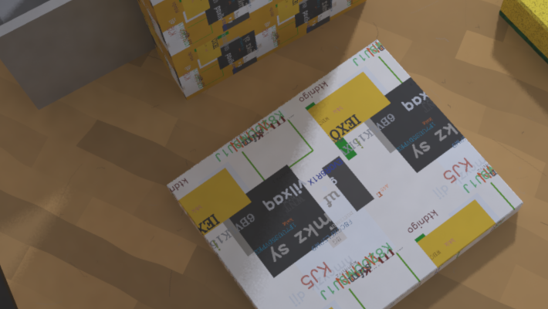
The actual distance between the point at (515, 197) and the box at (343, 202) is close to 134 mm.
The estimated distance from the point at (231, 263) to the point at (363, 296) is 105 mm.
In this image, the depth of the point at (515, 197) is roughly 684 mm.
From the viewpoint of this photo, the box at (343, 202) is 691 mm away.
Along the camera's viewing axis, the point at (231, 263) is 678 mm out.
